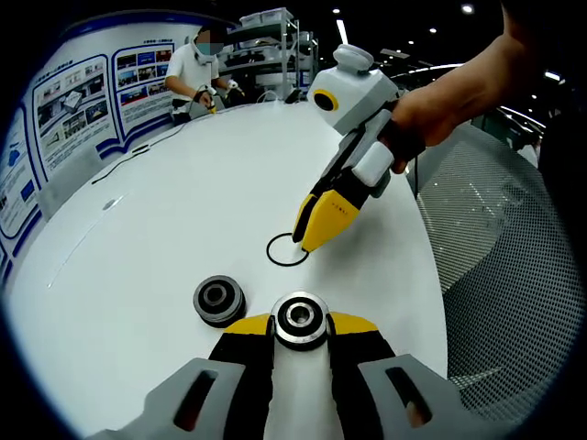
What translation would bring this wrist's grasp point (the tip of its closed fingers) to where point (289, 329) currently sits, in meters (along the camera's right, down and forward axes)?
(-0.009, 0.012, 0.003)

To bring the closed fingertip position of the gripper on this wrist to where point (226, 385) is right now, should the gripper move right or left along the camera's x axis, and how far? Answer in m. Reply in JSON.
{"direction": "left", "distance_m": 0.026}

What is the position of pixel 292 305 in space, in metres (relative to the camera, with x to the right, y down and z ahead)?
(-0.004, 0.057, 0.130)

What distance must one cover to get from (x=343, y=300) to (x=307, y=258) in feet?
0.18

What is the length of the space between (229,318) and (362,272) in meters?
0.12

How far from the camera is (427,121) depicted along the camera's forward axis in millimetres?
139

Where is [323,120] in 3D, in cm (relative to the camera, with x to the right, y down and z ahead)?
(10.5, -42.0, 69.7)

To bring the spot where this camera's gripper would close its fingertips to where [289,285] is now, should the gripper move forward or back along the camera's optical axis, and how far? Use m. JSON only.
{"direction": "forward", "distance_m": 0.050}

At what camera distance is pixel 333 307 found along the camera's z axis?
14.9 cm

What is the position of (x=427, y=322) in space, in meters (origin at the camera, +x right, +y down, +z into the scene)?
(0.115, 0.086, 0.127)

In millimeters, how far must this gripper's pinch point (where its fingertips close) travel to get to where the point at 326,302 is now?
43

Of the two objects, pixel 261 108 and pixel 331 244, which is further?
pixel 261 108

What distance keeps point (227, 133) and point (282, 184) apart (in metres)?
0.44

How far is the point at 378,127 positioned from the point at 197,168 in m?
0.37

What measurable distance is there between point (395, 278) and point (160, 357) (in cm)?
22.6

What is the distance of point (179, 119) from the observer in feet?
3.82

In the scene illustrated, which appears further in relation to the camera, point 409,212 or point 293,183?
point 293,183

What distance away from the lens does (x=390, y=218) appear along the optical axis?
0.23 m

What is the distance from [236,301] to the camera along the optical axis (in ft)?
0.44

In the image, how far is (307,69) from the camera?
2.50 metres

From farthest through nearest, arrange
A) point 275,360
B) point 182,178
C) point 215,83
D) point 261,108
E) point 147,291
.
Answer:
1. point 215,83
2. point 261,108
3. point 182,178
4. point 147,291
5. point 275,360

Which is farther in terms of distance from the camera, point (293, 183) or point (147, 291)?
point (293, 183)

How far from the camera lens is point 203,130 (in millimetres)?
690

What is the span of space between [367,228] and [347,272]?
0.07 metres

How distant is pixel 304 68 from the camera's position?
243.9cm

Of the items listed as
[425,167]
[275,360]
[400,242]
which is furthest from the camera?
[425,167]

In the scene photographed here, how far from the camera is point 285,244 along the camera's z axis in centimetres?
20.3
